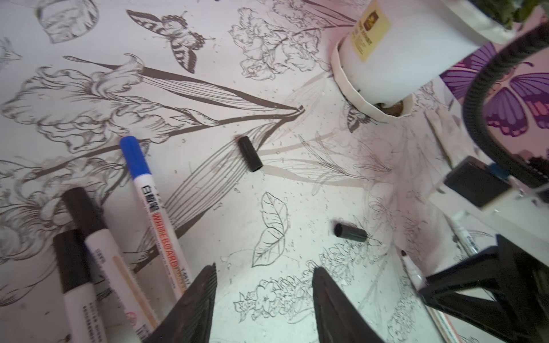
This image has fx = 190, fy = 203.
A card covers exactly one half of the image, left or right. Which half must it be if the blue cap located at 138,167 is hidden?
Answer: Left.
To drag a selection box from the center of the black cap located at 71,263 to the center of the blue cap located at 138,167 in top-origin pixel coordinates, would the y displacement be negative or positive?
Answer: Negative.
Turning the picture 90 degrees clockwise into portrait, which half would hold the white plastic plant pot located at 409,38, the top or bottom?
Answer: Bottom.
